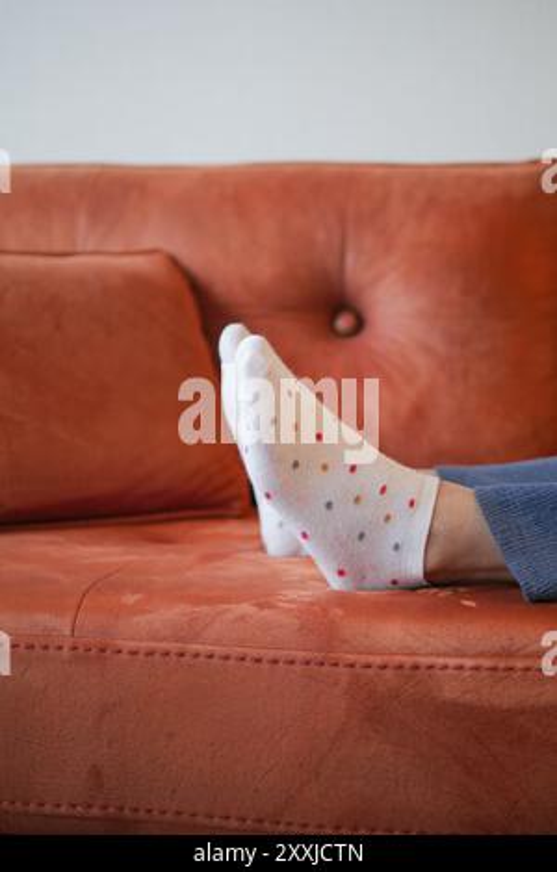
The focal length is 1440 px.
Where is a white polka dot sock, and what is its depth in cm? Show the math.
Location: (333, 490)
Edges: (236, 353), (418, 585)
Span in the image = sqrt((418 - 236)^2 + (585 - 353)^2) = 295 px
Physical span: about 25.0 cm
Depth = focal length * physical span / span in the image = 1440 * 25.0 / 295 = 122.0 cm
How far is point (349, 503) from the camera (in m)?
1.23
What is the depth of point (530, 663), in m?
1.10
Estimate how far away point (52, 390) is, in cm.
153.1
